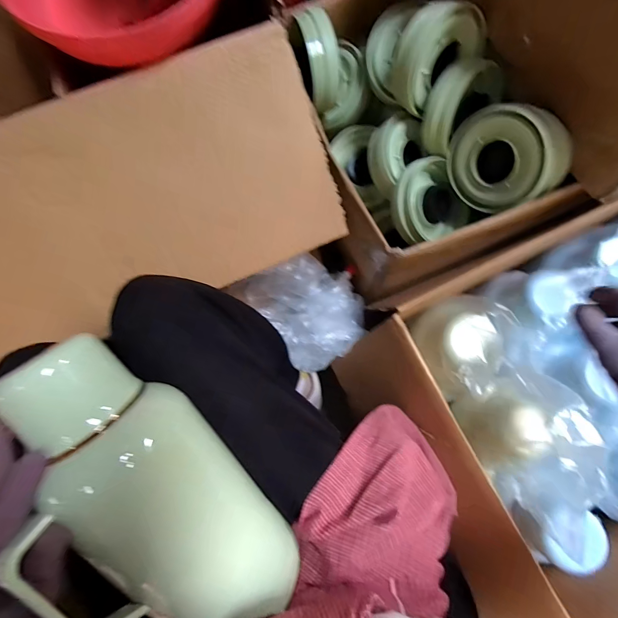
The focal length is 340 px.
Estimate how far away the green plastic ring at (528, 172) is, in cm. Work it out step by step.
Edge pixels: (446, 156), (572, 156)
Actual size ≈ 17.3 cm
Size in the image = 572 − 446 = 126 px
Depth = focal length × actual size / size in the image = 340 × 17.3 / 126 = 46.7 cm
